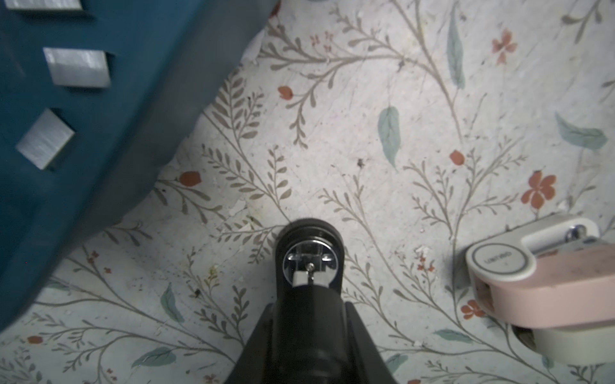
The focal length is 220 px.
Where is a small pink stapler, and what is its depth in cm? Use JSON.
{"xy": [541, 269], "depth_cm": 9.6}
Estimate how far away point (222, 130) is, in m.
0.10
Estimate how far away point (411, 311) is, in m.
0.13
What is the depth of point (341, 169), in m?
0.11
